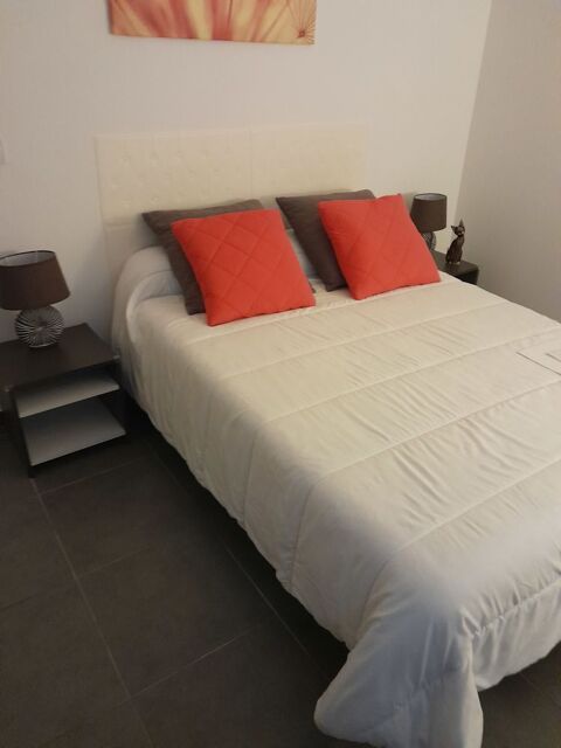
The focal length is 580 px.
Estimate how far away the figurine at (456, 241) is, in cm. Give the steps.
Edge pixels: (460, 220), (453, 265)
Physical size: about 26.4 cm
Size in the image = sqrt((460 - 453)^2 + (265 - 220)^2) = 46 px
Distance = focal length * physical size / size in the image = 580 * 26.4 / 46 = 332.9 cm
